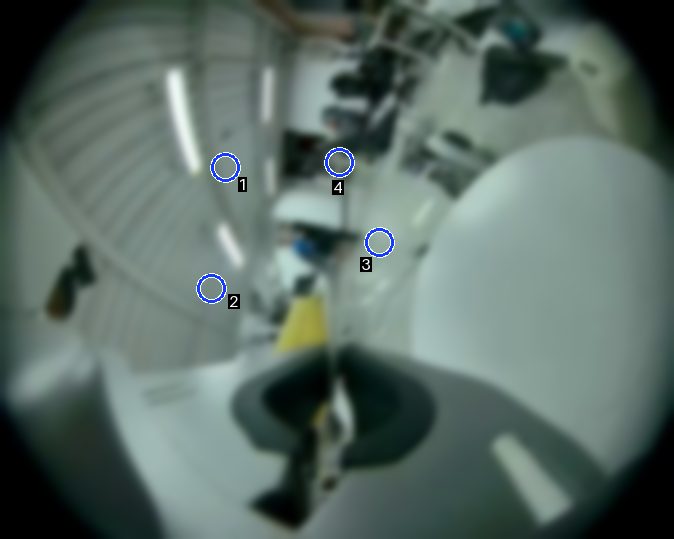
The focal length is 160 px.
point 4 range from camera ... 7 ft
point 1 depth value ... 7 ft
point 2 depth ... 8 ft
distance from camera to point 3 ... 7 ft
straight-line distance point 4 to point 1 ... 7 ft
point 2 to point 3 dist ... 10 ft
